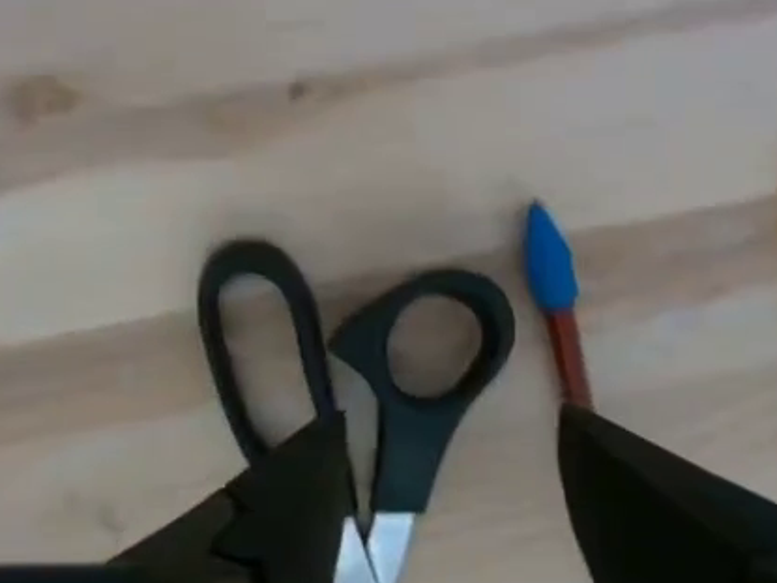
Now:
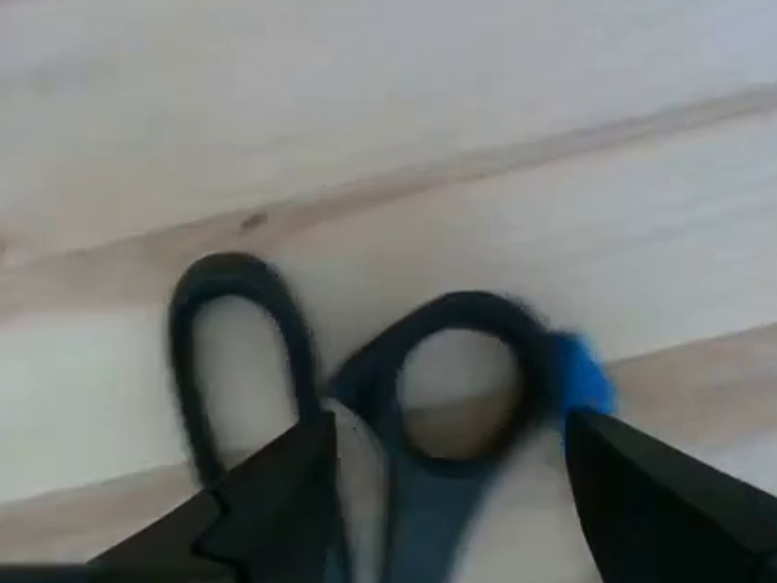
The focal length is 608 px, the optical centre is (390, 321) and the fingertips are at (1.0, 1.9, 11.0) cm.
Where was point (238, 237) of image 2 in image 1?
[287, 103]
